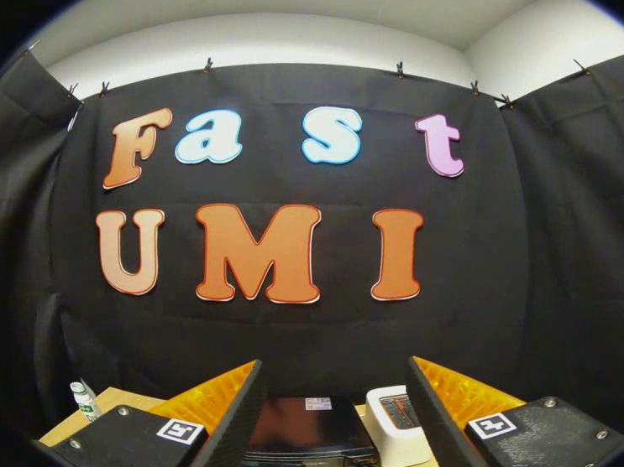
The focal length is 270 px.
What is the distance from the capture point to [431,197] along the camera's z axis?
2.629 ft

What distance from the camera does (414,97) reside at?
0.882m

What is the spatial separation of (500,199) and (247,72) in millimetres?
1089

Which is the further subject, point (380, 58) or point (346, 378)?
point (380, 58)

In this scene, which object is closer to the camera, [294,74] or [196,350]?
[196,350]

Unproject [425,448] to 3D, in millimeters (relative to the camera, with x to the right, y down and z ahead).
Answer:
(185, 418, 292)

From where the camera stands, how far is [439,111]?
34.61 inches

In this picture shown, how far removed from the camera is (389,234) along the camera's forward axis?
769 millimetres

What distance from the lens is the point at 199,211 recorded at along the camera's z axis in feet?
2.461

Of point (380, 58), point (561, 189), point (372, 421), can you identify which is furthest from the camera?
point (380, 58)

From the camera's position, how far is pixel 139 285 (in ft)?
2.344

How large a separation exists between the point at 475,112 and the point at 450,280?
82.0 cm

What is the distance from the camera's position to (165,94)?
2.763 ft

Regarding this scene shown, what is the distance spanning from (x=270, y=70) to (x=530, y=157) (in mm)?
1093

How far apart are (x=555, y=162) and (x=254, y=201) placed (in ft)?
3.625

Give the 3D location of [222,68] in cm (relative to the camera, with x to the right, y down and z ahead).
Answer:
(-36.9, -76.7, 87.2)

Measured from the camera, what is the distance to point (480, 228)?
2.609 ft
